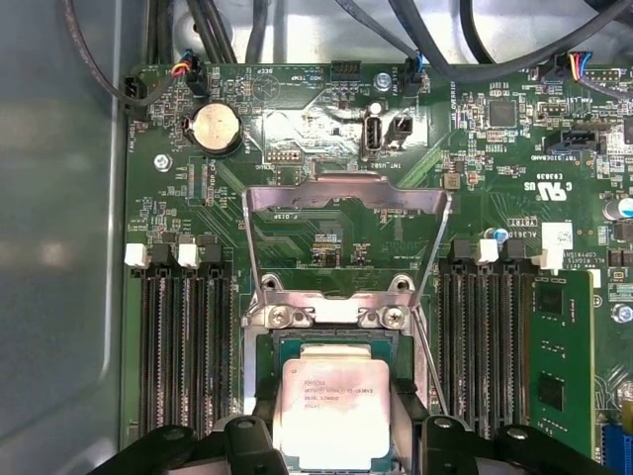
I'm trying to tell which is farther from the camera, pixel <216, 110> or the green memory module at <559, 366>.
pixel <216, 110>
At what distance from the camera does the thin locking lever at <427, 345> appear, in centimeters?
16.2 centimeters
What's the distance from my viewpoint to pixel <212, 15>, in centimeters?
18.1 centimeters
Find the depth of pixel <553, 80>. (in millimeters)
169 millimeters
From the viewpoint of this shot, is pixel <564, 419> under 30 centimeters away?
yes
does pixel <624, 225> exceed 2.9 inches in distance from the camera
yes
